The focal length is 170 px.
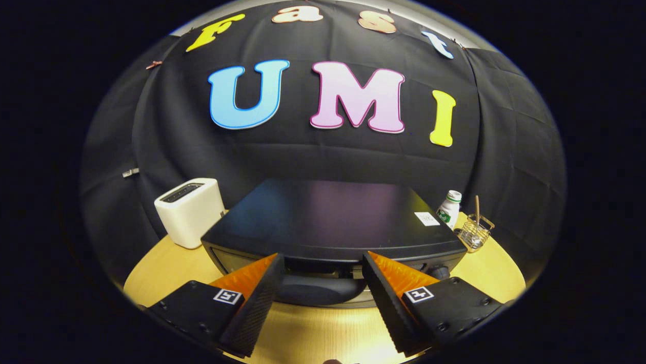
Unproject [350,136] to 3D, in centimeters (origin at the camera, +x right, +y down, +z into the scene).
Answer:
(10.1, -19.3, 59.9)

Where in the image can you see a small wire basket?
(475, 231)

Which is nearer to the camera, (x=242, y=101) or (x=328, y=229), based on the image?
(x=328, y=229)

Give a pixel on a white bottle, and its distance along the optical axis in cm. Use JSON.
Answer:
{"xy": [449, 208], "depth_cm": 31.0}

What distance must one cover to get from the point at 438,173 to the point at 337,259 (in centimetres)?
77.8

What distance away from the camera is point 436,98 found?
558 mm

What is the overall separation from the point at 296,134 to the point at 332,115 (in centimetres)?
15.3

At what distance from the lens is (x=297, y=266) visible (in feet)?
0.464

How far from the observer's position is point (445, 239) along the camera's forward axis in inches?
6.02

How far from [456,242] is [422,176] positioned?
61.4 cm

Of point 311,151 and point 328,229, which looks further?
point 311,151

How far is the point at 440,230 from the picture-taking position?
17.2cm

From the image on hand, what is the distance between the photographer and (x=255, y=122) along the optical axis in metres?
0.558

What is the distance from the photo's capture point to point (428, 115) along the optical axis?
58.4 cm

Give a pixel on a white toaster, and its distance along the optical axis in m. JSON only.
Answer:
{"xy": [189, 211], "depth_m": 0.316}

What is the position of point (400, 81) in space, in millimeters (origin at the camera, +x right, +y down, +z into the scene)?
(322, -493, 532)

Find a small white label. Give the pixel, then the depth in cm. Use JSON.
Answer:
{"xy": [426, 218], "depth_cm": 20.3}

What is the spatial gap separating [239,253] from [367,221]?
0.156 m

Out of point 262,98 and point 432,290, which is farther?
point 262,98

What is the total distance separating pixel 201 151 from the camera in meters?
0.563

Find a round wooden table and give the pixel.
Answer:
(311, 335)

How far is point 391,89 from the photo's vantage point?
1.783ft

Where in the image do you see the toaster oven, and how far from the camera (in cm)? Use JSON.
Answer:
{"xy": [329, 217], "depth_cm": 21.0}
